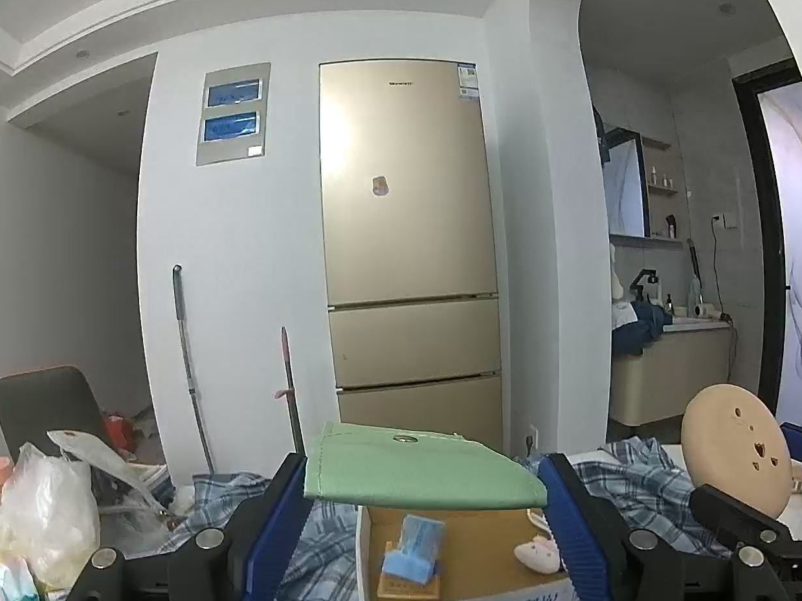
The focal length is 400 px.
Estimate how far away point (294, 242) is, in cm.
155.8
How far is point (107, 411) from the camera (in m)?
2.498
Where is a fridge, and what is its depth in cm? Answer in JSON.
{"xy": [406, 196], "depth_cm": 112.3}
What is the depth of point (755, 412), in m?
0.159
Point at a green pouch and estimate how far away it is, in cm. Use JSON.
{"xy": [363, 465], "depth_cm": 10.8}
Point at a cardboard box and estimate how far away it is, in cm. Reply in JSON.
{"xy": [485, 587], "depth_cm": 31.7}
